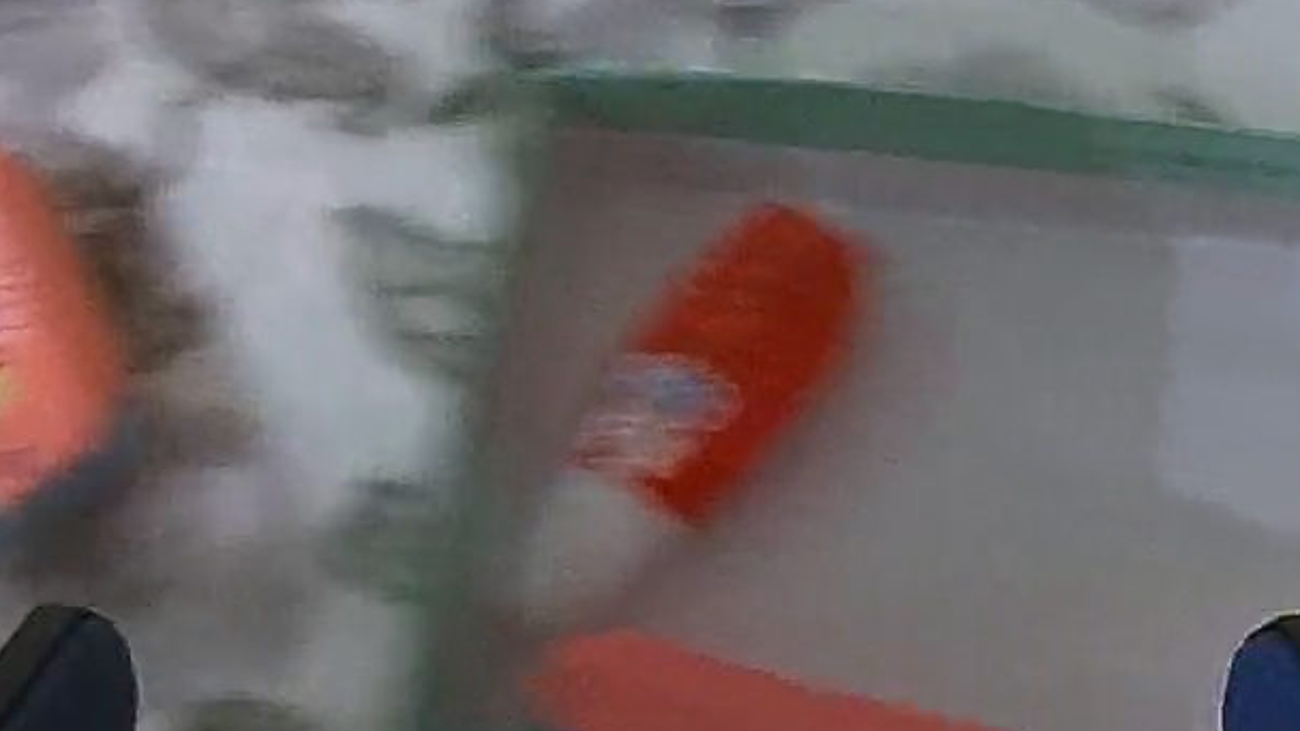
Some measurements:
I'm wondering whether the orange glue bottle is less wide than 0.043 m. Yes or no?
Yes
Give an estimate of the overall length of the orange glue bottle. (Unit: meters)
0.075
